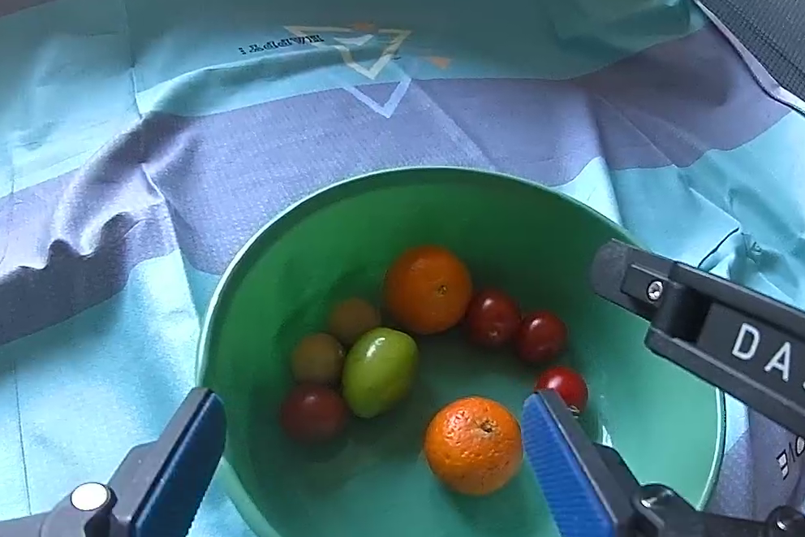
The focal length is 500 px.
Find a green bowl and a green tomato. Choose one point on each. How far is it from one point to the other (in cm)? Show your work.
Green bowl: at (248, 288), depth ≈ 19.4 cm
Green tomato: at (379, 371), depth ≈ 21.3 cm
Difference across the image ≈ 6.4 cm
Depth difference = 21.3 − 19.4 = 1.9 cm
Total distance = √(difference across the image² + depth difference²) = √(6.4² + 1.9²) = 6.7 cm
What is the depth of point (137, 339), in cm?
22.5
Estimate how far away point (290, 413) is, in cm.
20.7
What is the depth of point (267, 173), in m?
0.33
